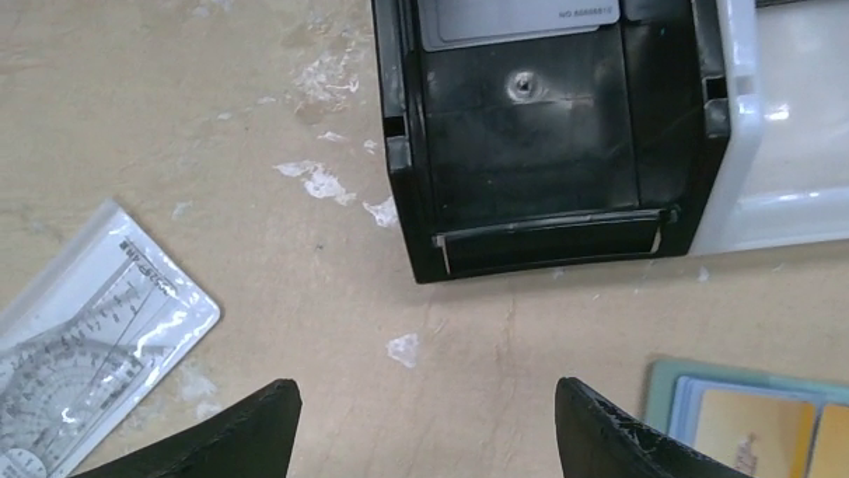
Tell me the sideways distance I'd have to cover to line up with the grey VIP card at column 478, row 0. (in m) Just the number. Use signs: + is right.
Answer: +0.021
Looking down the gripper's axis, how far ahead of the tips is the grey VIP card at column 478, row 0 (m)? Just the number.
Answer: 0.198
